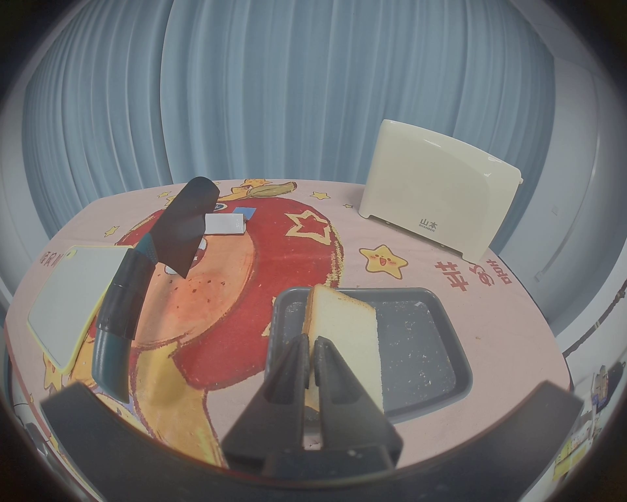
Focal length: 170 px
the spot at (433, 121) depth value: 0.667 meters
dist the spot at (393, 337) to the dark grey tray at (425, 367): 0.037 meters
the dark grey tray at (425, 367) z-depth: 0.105 meters
